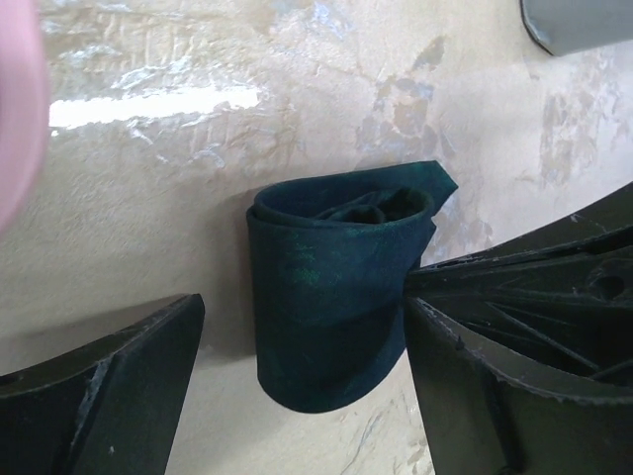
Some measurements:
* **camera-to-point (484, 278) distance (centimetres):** 15
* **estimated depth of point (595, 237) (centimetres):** 13
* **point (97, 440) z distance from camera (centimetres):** 8
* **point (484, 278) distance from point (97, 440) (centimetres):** 13
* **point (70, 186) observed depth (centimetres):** 12
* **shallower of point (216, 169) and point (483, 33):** point (216, 169)
